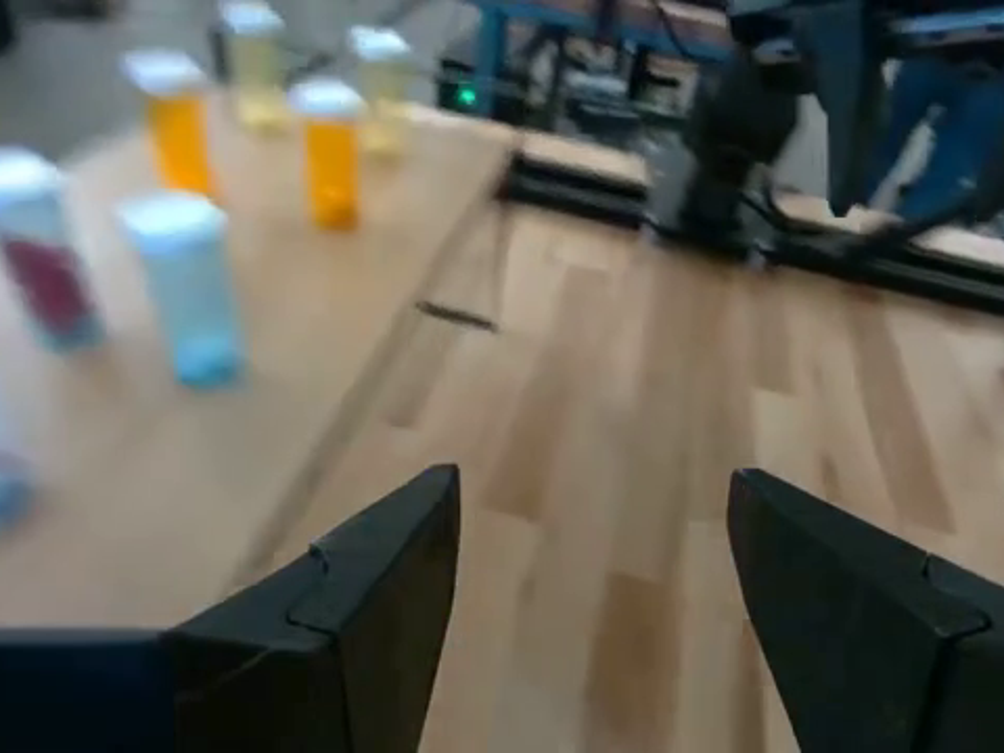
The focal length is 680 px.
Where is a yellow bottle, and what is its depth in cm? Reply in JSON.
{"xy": [325, 101], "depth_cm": 28.4}
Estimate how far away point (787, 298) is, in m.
0.62
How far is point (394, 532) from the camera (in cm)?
7.9
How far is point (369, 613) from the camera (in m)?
0.06
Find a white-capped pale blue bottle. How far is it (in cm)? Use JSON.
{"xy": [172, 220], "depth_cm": 20.3}
